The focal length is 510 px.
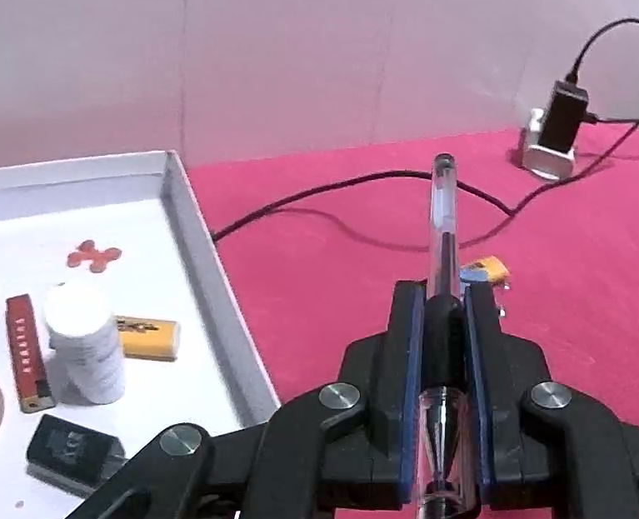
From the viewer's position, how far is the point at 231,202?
0.42 metres

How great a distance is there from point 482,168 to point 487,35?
0.15m

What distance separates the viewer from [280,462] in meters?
0.07

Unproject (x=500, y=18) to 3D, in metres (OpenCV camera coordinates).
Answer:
(0.189, -0.259, 0.487)

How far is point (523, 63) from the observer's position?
537 mm

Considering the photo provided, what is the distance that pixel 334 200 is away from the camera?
0.44 meters

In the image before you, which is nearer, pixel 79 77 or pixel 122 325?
pixel 122 325

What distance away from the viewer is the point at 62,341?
21.7cm

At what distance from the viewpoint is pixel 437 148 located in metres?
0.53

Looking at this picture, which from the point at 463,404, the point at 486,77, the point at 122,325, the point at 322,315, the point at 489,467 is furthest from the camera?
the point at 486,77

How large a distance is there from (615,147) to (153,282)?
0.57m

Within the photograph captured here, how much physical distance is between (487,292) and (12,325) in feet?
0.90

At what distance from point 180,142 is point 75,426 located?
28.5 centimetres

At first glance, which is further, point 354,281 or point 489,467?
point 354,281

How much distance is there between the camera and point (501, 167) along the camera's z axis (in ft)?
1.68

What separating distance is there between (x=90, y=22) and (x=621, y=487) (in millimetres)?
421

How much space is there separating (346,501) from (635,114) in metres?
0.83

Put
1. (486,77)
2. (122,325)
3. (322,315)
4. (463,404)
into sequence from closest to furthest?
(463,404) → (122,325) → (322,315) → (486,77)

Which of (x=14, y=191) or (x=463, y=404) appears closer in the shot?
(x=463, y=404)

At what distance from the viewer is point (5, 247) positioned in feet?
1.09

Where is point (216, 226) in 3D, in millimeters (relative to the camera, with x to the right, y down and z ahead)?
(-81, -24, 396)

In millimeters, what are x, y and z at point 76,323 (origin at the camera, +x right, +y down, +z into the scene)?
(-114, 33, 220)

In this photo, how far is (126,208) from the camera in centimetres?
38.7
